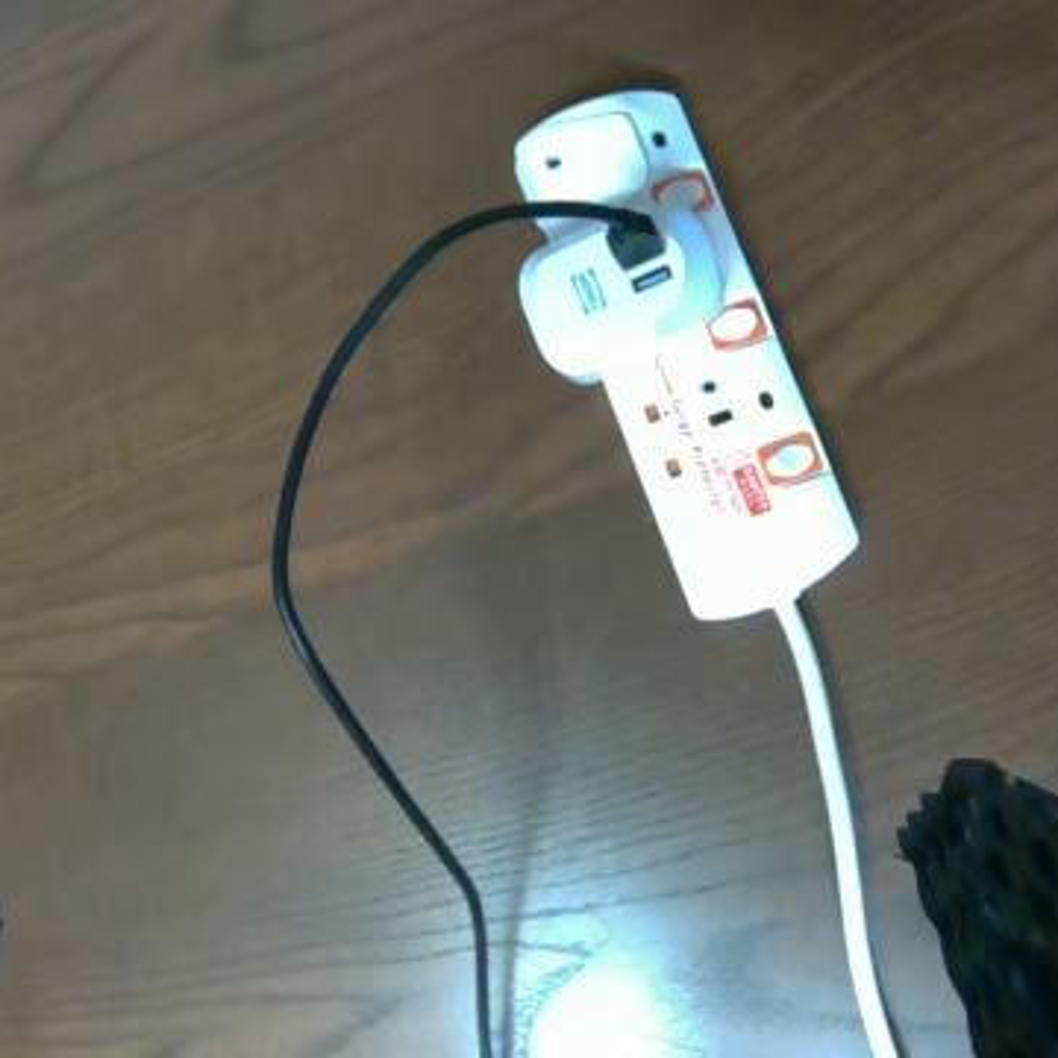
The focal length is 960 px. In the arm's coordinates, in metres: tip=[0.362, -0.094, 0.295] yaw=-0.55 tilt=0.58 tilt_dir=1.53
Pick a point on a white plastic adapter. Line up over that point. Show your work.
White plastic adapter: at (650, 327)
Where the gripper would land: (646, 662)
Gap right in the picture ~ 0.008 m
Gap up in the picture ~ 0.121 m
Picture right, in the arm's axes = (cos(yaw), sin(yaw)) = (cos(-0.55), sin(-0.55)) = (0.853, -0.523)
Picture up, in the arm's axes = (-sin(yaw), cos(yaw)) = (0.523, 0.853)
Move = gap right * picture right + gap up * picture up = 0.008 * (0.853, -0.523) + 0.121 * (0.523, 0.853) = (0.070, 0.099) m
New position = tip + move = (0.362, -0.094) + (0.070, 0.099) = (0.432, 0.005) m
Distance to move = sqrt(0.070**2 + 0.099**2) = 0.121 m
Lined up before moving (within 0.02 m)? 0.121 >= 0.02, so no
